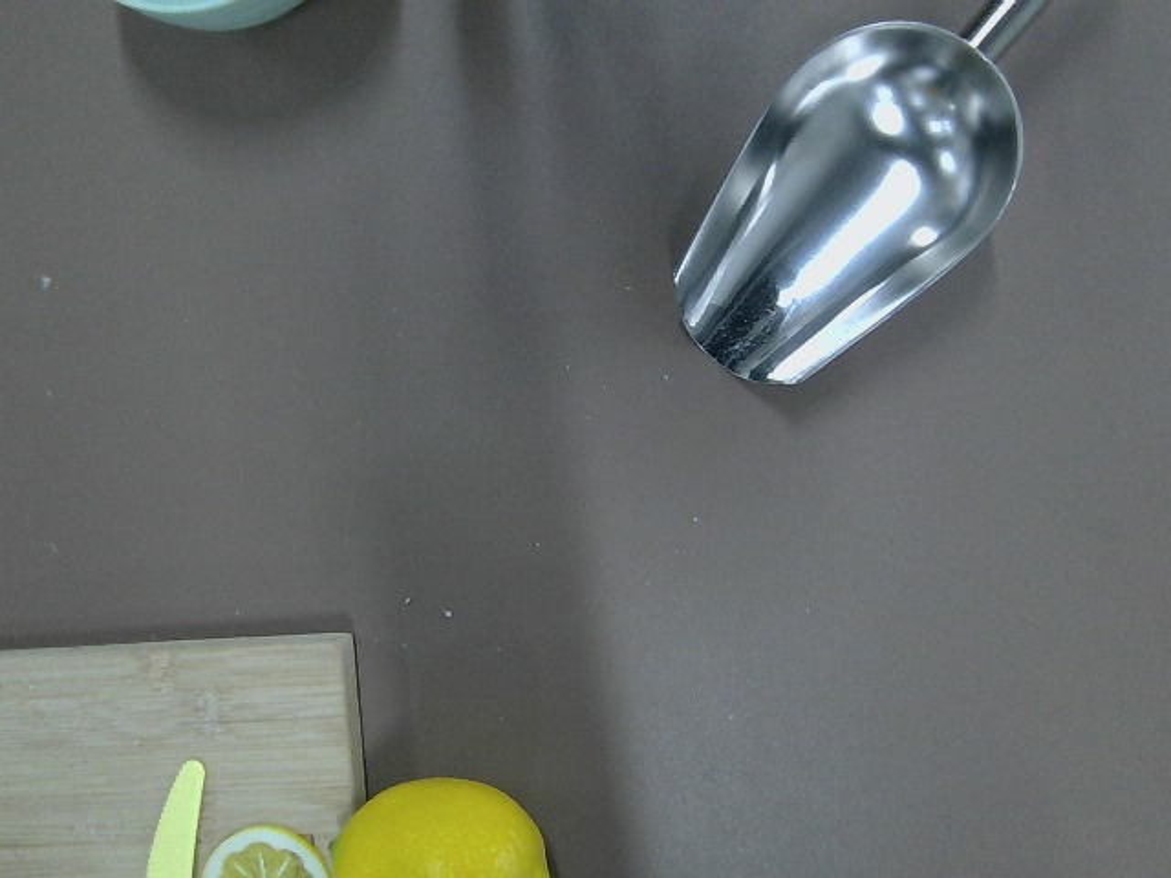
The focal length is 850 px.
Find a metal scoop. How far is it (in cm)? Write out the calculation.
Pixel: (853, 202)
Edge pixels: (771, 106), (975, 246)
Span in the image = √((975 − 771)² + (246 − 106)²) = 247 px
True span ≈ 9.6 cm
Depth = focal length × true span ÷ span in the image = 850 × 9.6 ÷ 247 = 33.0 cm
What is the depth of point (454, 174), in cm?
38.2
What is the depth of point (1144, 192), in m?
0.351
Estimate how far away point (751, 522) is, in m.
0.369
